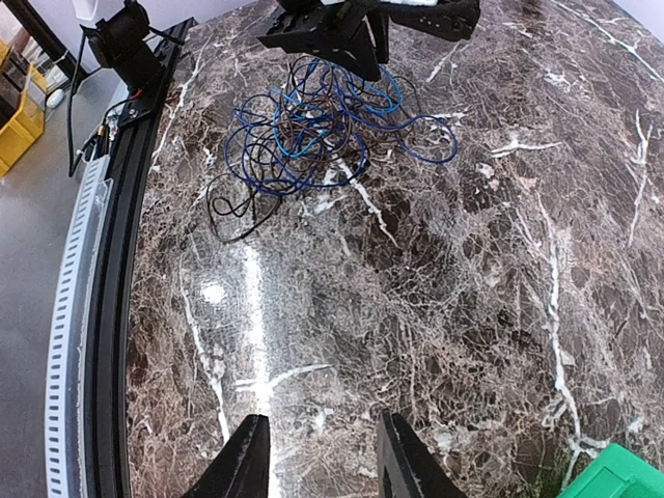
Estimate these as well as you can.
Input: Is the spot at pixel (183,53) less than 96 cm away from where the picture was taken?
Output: yes
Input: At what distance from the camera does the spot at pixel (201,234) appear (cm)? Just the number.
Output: 30.6
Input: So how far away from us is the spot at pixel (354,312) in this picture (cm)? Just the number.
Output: 24.0
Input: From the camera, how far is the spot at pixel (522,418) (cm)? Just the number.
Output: 18.0
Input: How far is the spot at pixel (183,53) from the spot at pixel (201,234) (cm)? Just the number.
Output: 38.4
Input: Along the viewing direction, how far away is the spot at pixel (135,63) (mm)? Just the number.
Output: 415
